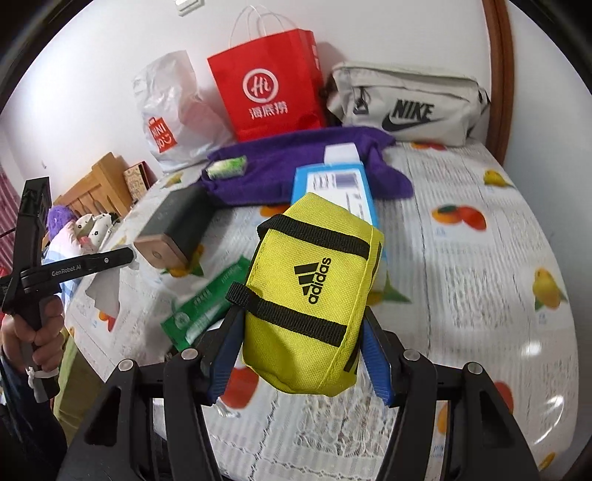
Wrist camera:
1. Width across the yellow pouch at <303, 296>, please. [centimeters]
6.3
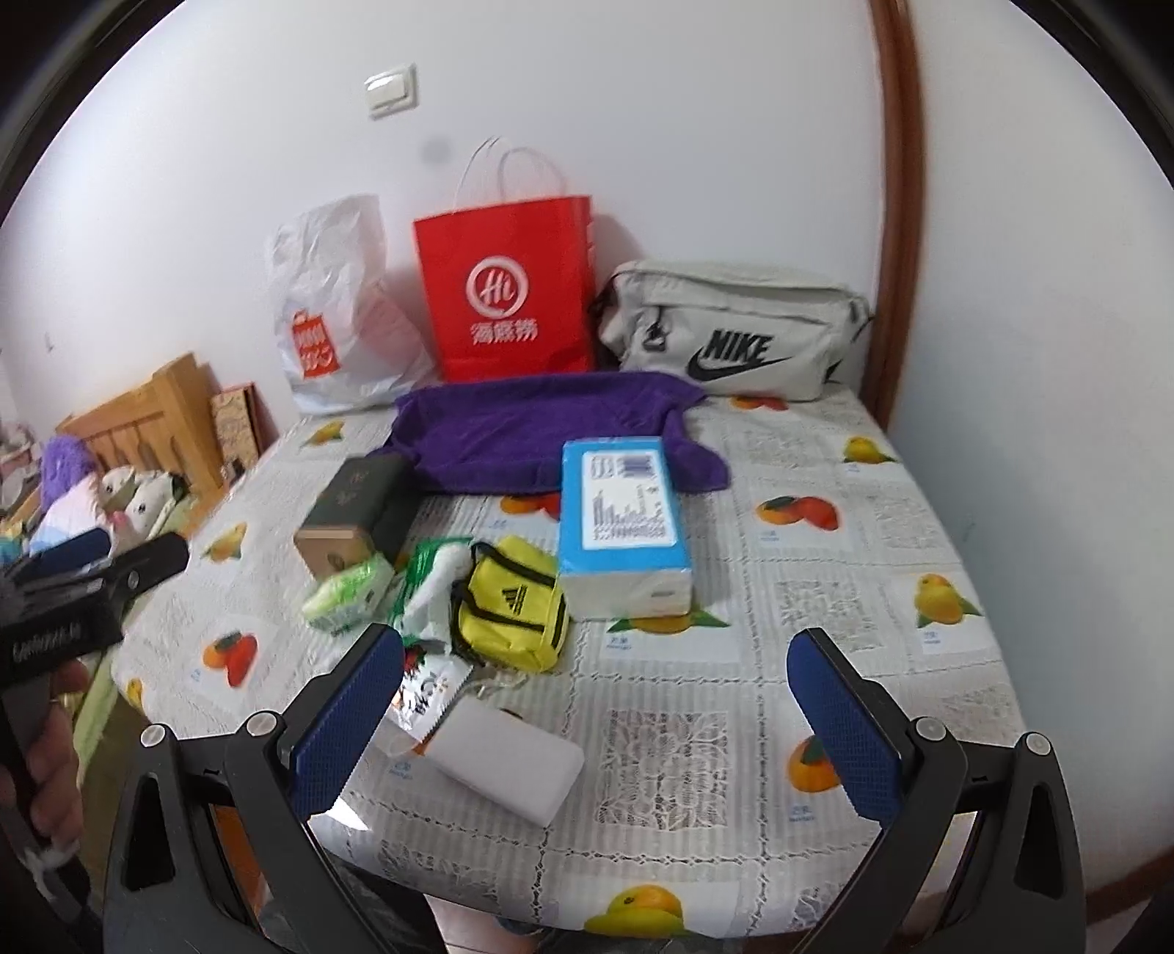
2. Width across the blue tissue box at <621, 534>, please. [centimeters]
8.8
